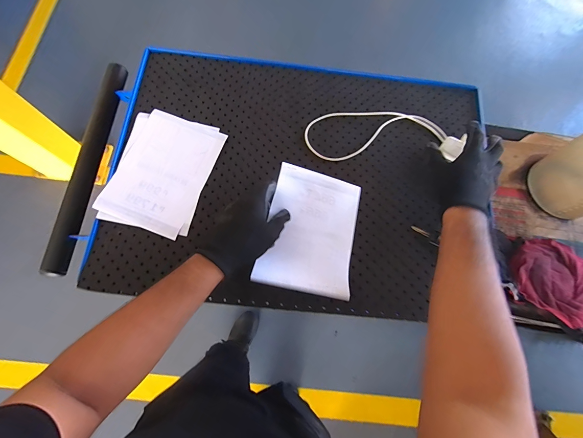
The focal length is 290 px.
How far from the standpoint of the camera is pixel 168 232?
473 millimetres

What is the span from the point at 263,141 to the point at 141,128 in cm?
22.6

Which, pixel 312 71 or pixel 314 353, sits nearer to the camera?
pixel 312 71

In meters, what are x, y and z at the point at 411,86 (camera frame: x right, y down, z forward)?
(0.249, -0.275, 0.596)

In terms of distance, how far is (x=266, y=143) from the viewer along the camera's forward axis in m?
0.538

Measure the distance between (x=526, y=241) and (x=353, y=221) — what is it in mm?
455

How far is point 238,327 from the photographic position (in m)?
1.330

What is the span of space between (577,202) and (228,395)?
31.92 inches

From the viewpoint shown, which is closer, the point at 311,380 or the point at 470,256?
the point at 470,256

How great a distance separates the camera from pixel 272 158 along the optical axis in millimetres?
527

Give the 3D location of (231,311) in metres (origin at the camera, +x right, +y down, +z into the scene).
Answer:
(-0.291, 0.445, 1.385)

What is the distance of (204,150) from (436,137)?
44.2 cm

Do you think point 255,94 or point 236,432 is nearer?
point 236,432

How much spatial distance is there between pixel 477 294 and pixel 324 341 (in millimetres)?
1149

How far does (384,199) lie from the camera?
19.97 inches

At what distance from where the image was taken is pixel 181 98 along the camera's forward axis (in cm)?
55.2

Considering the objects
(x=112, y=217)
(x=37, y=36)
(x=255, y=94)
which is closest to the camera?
(x=112, y=217)

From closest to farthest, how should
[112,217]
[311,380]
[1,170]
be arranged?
[112,217] → [311,380] → [1,170]

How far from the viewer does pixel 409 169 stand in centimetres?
53.1

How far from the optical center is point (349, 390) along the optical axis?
127.3 centimetres

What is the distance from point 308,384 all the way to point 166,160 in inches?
47.39

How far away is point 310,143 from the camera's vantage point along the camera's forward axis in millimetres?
541

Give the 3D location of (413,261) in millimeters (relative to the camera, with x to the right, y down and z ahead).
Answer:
(196, 68, 462)
